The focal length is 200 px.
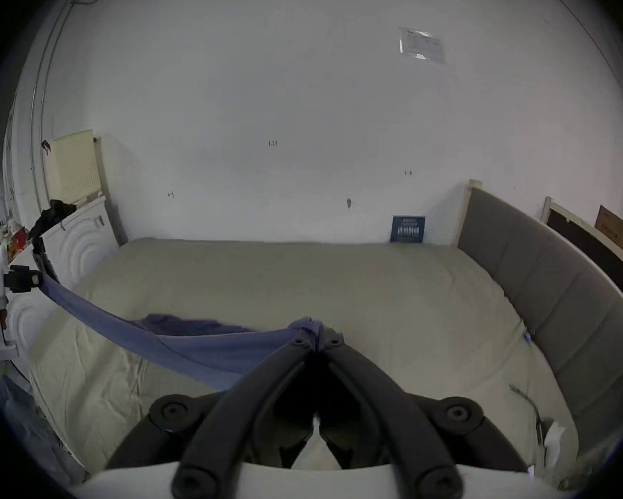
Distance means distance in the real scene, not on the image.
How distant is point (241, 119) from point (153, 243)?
35.18 inches

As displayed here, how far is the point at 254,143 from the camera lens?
0.804 metres

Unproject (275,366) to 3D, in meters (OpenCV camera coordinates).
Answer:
(-0.015, 0.047, 0.074)

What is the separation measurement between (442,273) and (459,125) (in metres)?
0.684

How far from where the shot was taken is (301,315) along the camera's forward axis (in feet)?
1.876

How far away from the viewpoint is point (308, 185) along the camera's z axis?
34.80 inches

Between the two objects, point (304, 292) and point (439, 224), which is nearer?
point (304, 292)

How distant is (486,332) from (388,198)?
2.254ft

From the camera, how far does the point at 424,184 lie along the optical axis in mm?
826

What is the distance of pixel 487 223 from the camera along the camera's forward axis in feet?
2.022

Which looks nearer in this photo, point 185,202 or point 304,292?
point 304,292

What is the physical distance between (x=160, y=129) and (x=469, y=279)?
5.222ft

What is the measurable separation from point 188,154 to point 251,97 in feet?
1.405

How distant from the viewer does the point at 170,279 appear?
2.364ft

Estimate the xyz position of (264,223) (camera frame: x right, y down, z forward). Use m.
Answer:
(-0.231, -0.127, 0.989)

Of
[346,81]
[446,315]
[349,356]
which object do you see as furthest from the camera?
[346,81]

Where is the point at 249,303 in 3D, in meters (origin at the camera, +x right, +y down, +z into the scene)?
(-0.196, 0.172, 0.616)

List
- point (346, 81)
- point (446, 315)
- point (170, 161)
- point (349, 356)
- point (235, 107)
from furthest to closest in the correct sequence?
point (170, 161), point (235, 107), point (346, 81), point (446, 315), point (349, 356)

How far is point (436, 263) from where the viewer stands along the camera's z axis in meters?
0.739

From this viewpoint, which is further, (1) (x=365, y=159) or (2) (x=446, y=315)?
(1) (x=365, y=159)

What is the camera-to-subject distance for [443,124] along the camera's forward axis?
670 millimetres

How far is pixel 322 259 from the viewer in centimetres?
84.5

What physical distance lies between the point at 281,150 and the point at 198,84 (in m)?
0.558
